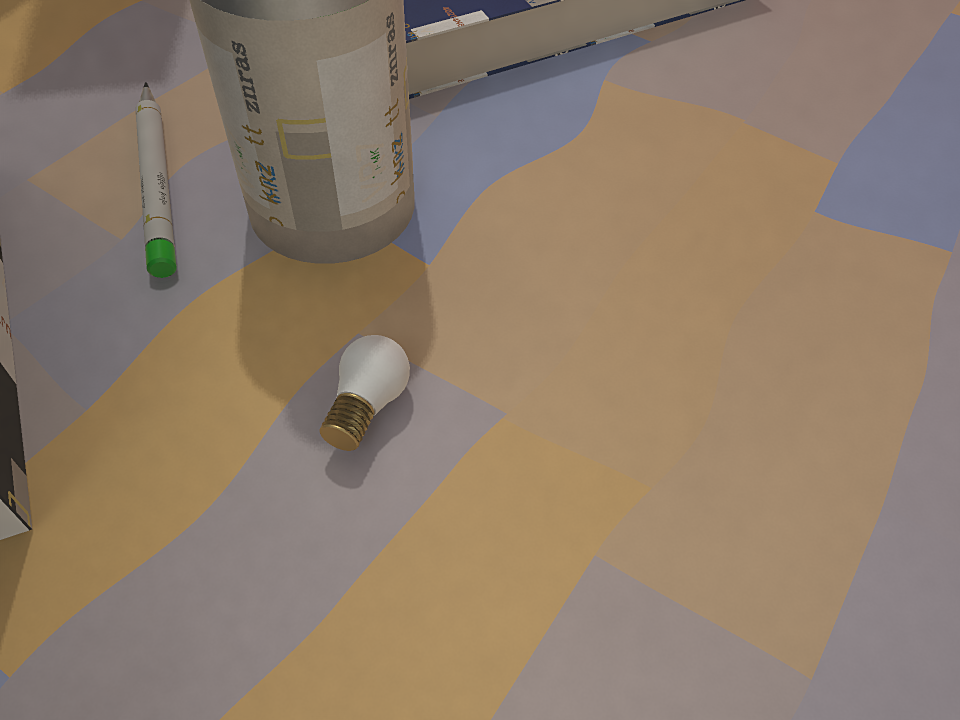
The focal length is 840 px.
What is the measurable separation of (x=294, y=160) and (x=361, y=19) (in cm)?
4.8

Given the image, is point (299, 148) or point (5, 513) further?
point (299, 148)

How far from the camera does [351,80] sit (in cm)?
23.3

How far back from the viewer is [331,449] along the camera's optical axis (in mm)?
241

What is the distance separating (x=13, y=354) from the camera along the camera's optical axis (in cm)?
26.0

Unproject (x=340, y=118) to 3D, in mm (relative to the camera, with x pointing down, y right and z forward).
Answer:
(-69, -40, 241)

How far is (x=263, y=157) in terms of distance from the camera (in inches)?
9.93

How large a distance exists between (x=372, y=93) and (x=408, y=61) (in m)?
0.097

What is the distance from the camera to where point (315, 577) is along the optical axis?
0.715 feet

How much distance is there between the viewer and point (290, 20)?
0.702 ft

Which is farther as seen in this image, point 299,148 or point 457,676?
point 299,148

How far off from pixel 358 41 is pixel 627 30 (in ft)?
0.608

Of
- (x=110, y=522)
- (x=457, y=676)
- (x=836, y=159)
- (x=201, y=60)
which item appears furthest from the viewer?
(x=201, y=60)

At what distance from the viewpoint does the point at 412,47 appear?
1.067ft

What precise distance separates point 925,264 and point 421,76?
200 mm

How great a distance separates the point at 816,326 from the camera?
0.893ft

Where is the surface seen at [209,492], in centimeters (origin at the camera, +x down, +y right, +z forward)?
(3.7, -7.5, 23.2)
